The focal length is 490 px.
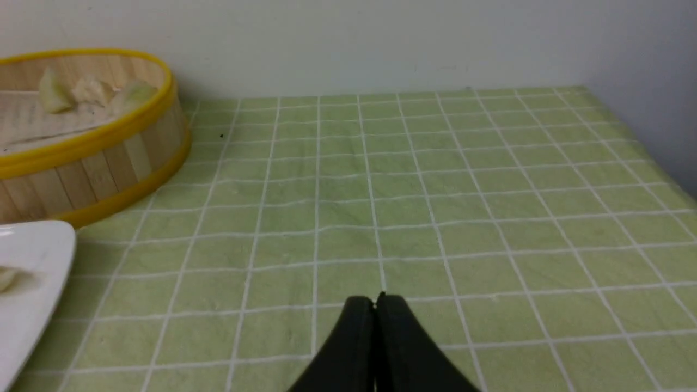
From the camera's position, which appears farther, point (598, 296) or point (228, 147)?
point (228, 147)

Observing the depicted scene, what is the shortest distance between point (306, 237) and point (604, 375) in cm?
21.9

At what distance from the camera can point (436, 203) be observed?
0.417m

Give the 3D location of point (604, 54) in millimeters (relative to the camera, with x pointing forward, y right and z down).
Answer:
(583, 288, -177)

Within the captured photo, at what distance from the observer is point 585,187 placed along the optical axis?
1.405 feet

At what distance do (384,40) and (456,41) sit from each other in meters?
0.082

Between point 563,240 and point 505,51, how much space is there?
0.965 feet

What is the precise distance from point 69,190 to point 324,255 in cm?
20.6

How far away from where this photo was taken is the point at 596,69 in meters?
0.594

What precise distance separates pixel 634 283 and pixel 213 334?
27.9 centimetres

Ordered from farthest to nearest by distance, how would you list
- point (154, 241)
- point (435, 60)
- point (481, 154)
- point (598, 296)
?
point (435, 60) > point (481, 154) > point (154, 241) > point (598, 296)

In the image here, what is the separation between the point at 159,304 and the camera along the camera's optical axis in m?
0.332

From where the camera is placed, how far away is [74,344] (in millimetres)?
306

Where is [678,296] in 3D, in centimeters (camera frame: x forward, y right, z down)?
(32.3, 20.8, 6.0)

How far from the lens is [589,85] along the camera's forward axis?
606mm

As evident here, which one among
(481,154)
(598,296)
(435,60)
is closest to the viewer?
(598,296)

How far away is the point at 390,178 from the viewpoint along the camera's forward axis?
0.450 m

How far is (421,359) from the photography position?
85 millimetres

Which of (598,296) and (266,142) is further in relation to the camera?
(266,142)

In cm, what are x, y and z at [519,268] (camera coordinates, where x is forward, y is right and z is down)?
(34.9, 11.3, 4.5)

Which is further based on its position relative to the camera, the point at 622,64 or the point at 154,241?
the point at 622,64

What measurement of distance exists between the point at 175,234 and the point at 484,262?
0.239 metres

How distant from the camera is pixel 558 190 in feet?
1.399
